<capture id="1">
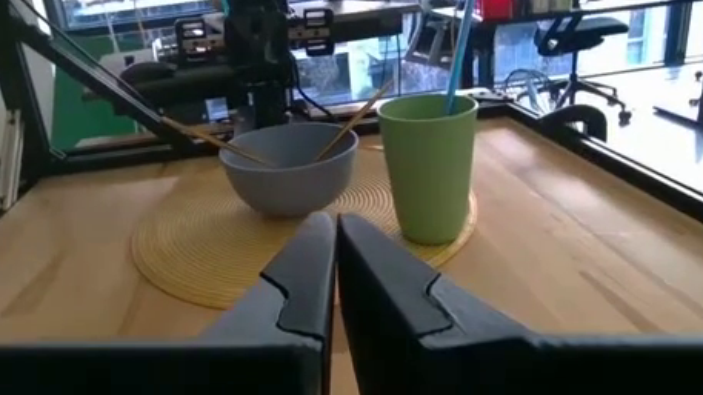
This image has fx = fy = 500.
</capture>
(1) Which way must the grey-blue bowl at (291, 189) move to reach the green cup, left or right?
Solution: right
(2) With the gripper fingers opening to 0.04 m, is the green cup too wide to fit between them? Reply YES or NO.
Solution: YES
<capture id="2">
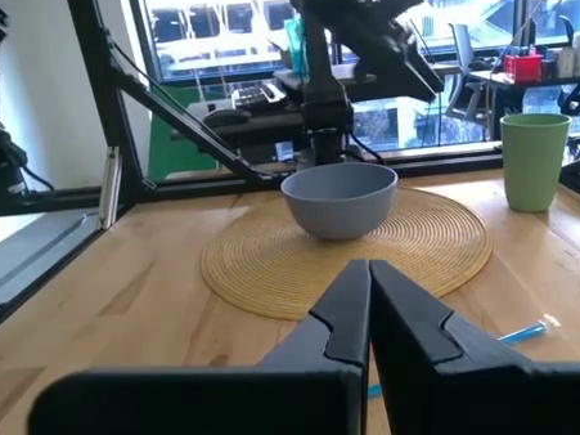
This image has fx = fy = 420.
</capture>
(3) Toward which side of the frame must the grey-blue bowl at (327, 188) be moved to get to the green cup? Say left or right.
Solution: right
